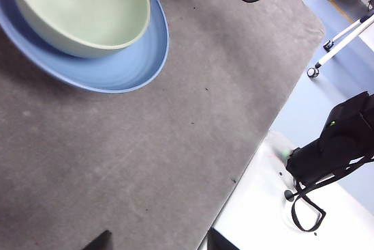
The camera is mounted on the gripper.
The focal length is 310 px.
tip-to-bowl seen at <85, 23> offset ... 3.9 in left, then 4.0 in up, then 13.3 in forward
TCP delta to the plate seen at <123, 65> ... 2.0 in left, then 2.0 in up, then 12.2 in forward
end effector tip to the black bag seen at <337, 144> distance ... 15.2 in
